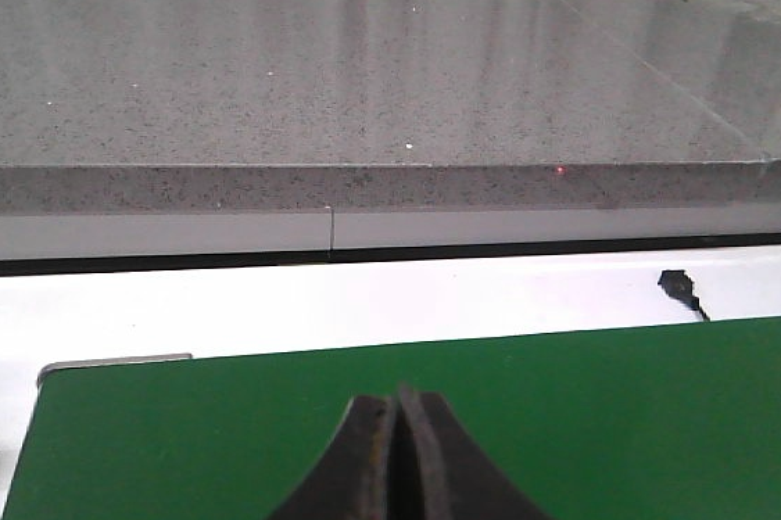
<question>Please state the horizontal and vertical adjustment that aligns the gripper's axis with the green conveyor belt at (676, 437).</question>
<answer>15.6 cm to the right, then 13.5 cm down.</answer>
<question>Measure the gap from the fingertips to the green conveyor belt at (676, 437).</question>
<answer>30.1 cm.</answer>
